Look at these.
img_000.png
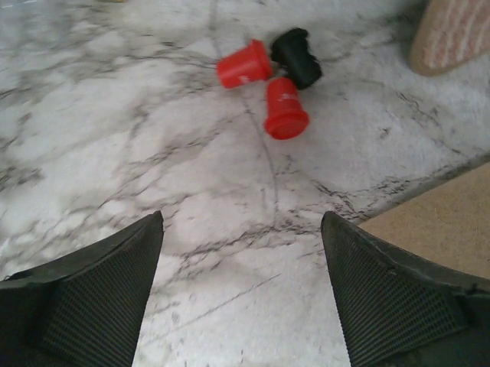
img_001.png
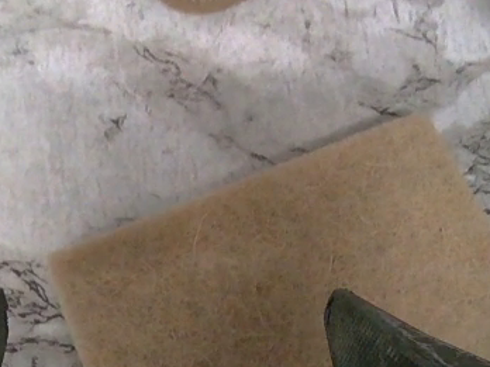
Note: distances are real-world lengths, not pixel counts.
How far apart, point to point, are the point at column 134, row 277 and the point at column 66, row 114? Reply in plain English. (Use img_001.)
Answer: The distance separating the point at column 134, row 277 and the point at column 66, row 114 is roughly 2.8 inches.
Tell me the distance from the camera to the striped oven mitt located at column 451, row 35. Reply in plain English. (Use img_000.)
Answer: By my estimate, the striped oven mitt located at column 451, row 35 is 8.6 inches from the camera.
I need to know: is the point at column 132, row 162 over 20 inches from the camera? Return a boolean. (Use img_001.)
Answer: false
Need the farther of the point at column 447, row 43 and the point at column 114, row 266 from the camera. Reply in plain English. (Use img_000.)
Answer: When the point at column 447, row 43 and the point at column 114, row 266 are compared by camera distance, the farther is the point at column 447, row 43.
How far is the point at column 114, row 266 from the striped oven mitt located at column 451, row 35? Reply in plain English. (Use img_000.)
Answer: In the real scene, the point at column 114, row 266 and the striped oven mitt located at column 451, row 35 are separated by 10.5 inches, point to point.
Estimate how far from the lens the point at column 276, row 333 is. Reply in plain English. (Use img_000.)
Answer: The camera sees the point at column 276, row 333 at a depth of 9.3 inches.
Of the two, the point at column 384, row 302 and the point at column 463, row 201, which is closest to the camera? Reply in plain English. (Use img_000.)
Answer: Of the two, the point at column 384, row 302 and the point at column 463, row 201, the one nearest the camera is the point at column 384, row 302.
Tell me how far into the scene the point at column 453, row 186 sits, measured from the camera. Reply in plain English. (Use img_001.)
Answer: The distance between the lens and the point at column 453, row 186 is 8.6 inches.
